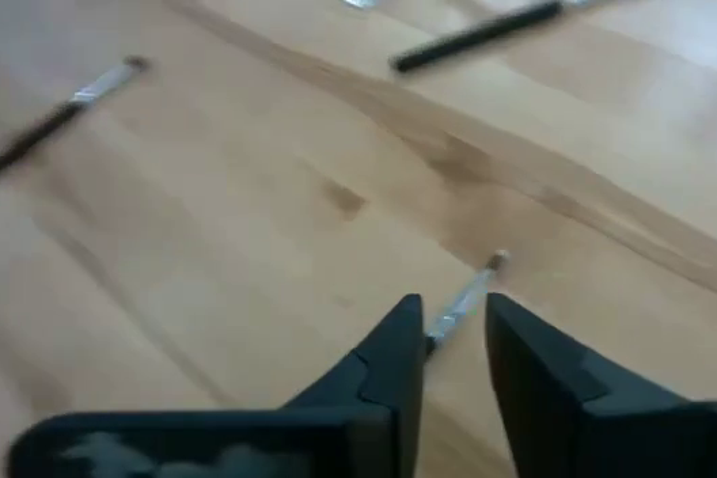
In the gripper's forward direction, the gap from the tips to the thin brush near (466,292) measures 1.7 inches.
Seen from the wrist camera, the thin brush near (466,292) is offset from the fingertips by 0.2 inches right.
